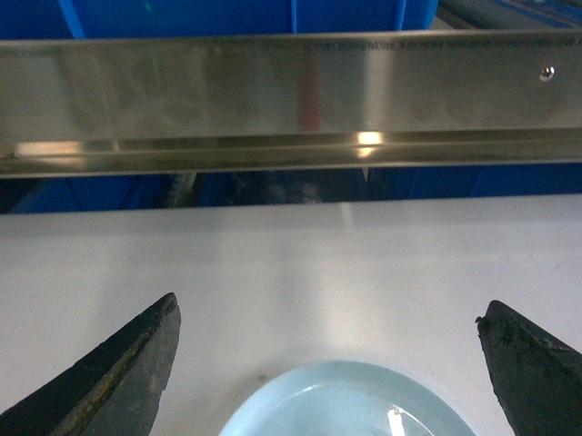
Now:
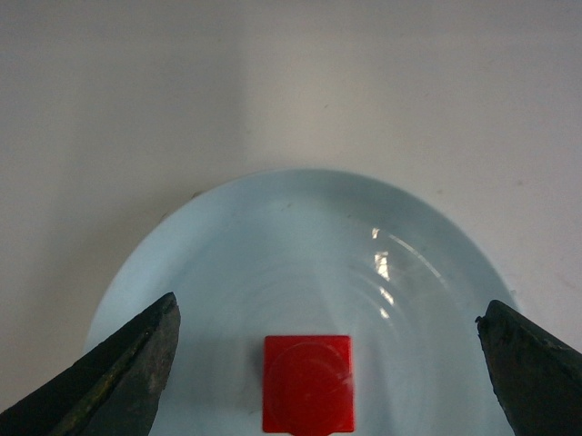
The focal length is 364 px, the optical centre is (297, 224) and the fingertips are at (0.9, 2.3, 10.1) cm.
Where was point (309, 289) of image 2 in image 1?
out of view
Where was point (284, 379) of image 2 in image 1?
out of view
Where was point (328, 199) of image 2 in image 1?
[354, 382]
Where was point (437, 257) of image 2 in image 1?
[435, 425]
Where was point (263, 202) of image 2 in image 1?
[309, 384]
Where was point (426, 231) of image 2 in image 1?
[425, 405]
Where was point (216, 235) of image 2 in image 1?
[276, 410]
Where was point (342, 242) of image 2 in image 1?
[366, 415]
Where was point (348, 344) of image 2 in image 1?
out of view
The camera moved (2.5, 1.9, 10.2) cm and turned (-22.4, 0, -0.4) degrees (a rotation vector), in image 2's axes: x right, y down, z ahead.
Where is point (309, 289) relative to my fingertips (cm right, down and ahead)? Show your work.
Same point in image 1: out of view, so can't triangulate
Estimated depth ~ 17.1 cm
Right of the camera = (x - centre x) * depth / focal length = (309 - 297) * 17.1 / 364 = 0.6 cm
Down from the camera = (y - centre y) * depth / focal length = (289 - 224) * 17.1 / 364 = 3.1 cm
From the fingertips = (right, down, depth) - fingertips = (0.6, 3.1, 17.1) - (0.9, 2.3, 10.1) = (-0.3, 0.8, 7.0) cm
Is that point where the fingertips would close? no
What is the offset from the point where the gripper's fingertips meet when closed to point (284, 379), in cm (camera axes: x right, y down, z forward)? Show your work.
Same point in image 1: out of view, so can't triangulate
Estimated depth ~ 10.8 cm
Right of the camera = (x - centre x) * depth / focal length = (284 - 297) * 10.8 / 364 = -0.4 cm
Down from the camera = (y - centre y) * depth / focal length = (379 - 224) * 10.8 / 364 = 4.6 cm
From the fingertips = (right, down, depth) - fingertips = (-0.4, 4.6, 10.8) - (0.9, 2.3, 10.1) = (-1.3, 2.3, 0.7) cm
Is that point where the fingertips would close? no
